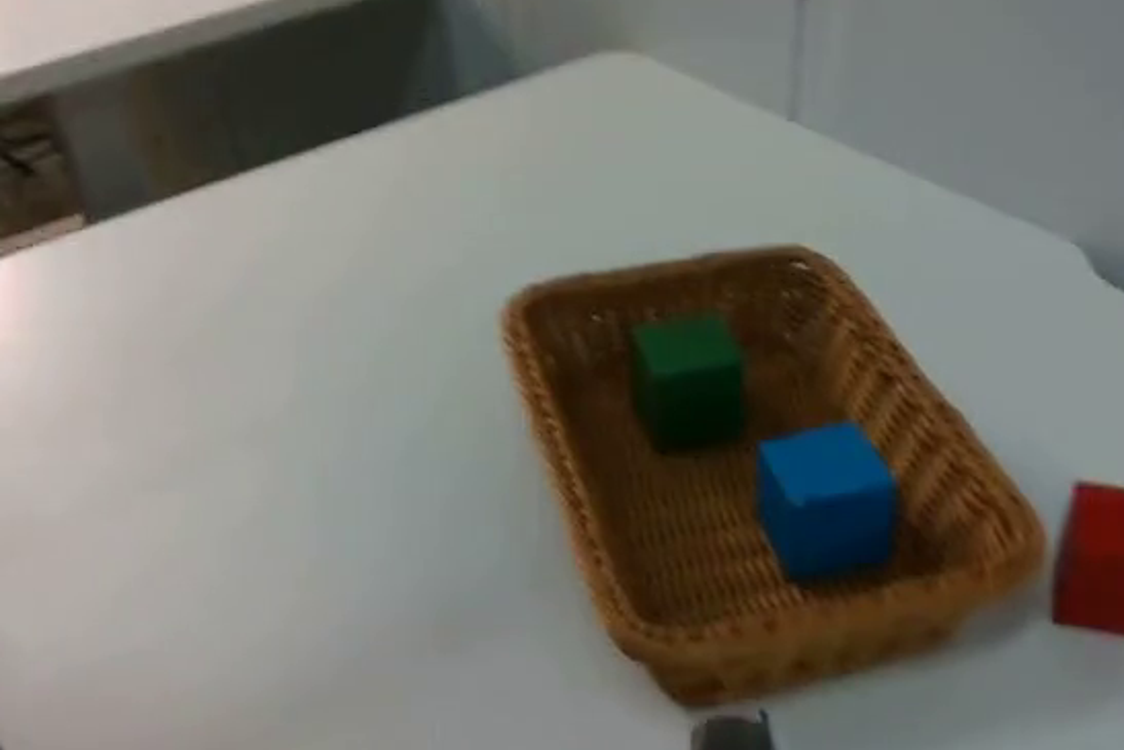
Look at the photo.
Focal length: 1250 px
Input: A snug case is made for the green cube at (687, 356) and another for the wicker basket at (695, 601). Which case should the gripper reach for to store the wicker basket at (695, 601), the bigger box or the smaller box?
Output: The bigger box.
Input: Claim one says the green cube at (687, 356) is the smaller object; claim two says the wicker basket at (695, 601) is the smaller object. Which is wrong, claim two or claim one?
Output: Claim two.
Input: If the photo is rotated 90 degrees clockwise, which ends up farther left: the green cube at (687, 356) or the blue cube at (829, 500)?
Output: The blue cube.
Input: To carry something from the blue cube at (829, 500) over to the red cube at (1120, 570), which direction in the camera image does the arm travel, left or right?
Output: Right.
